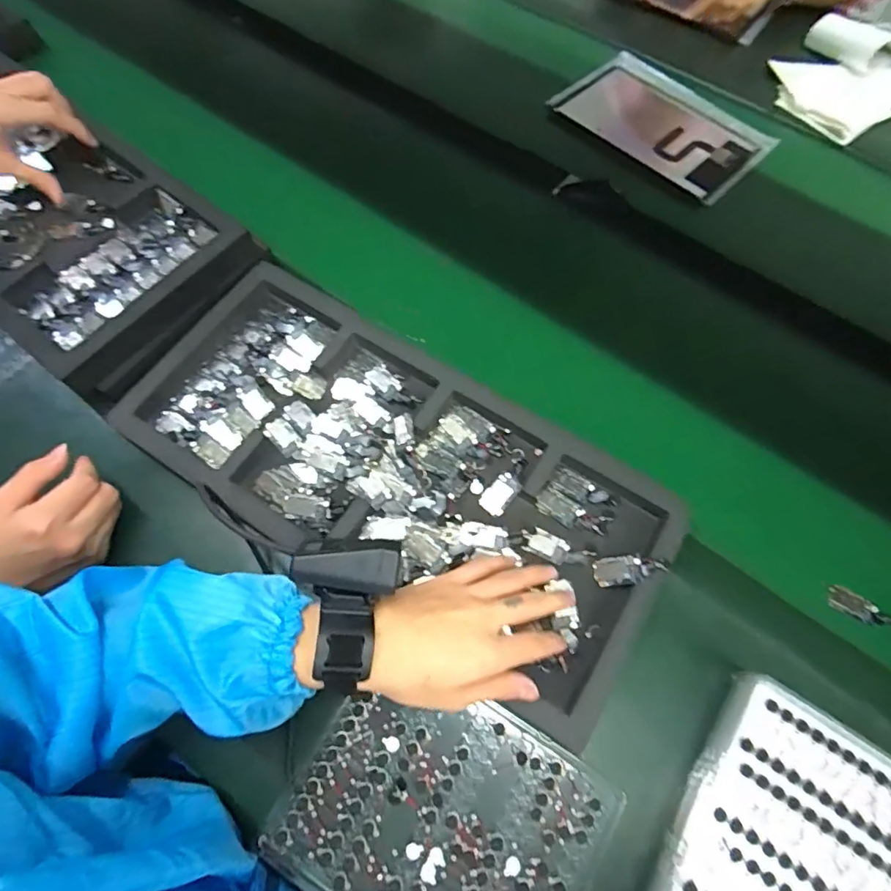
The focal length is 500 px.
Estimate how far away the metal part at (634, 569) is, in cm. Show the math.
Edge pixels: (592, 574), (667, 567)
Physical size: about 6.2 cm
Size in the image = sqrt((667 - 592)^2 + (574 - 567)^2) = 75 px
Depth = focal length * physical size / size in the image = 500 * 6.2 / 75 = 41.3 cm
